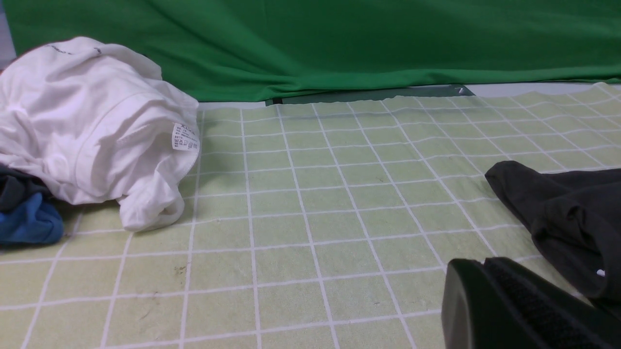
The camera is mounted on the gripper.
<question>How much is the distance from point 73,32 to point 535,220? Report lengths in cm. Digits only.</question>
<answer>53.7</answer>
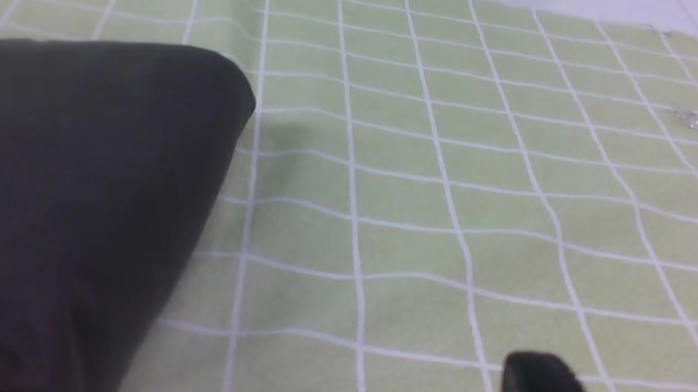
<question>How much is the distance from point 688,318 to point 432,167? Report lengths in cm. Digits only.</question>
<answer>13.6</answer>
